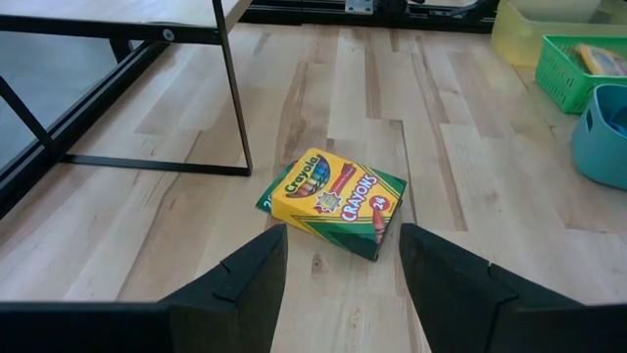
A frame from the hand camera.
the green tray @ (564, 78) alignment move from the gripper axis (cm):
29.4 right; 4.0 up
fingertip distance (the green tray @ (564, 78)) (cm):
42.8
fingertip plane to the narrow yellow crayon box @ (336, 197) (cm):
14.7
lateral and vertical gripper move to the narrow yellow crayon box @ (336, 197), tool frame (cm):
0.6 right; 4.9 down
